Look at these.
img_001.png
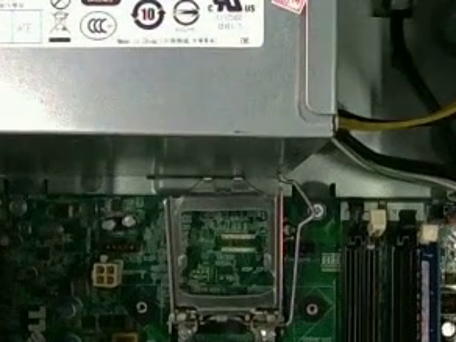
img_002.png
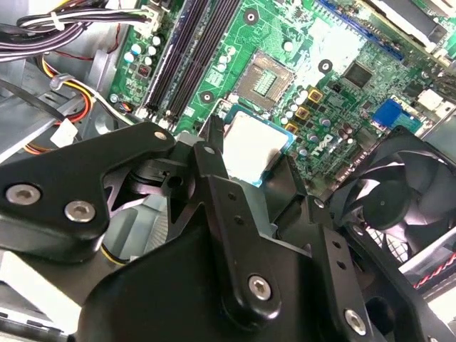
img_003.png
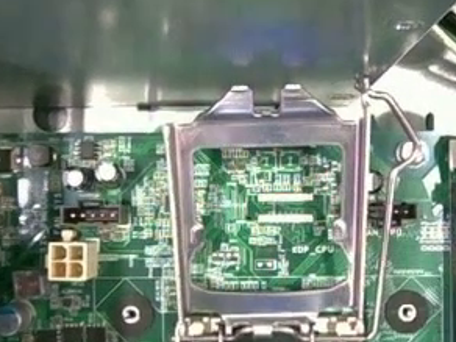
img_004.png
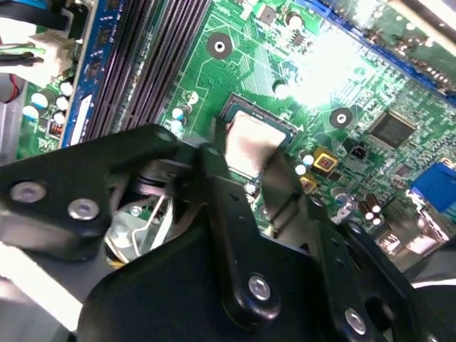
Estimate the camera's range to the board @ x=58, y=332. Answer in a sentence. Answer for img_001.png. The camera is 0.272 meters from the board @ x=58, y=332.
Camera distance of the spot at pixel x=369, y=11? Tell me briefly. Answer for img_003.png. 0.097 meters.
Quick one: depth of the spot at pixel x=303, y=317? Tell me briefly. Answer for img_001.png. Around 0.270 meters.
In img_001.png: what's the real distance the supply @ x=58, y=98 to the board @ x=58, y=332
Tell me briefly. About 0.166 meters.
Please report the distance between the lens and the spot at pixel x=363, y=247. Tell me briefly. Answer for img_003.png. Looks like 0.153 meters.
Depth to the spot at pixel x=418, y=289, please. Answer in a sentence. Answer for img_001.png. It's roughly 0.258 meters from the lens.
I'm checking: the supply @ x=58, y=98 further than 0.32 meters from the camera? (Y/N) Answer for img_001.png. N.
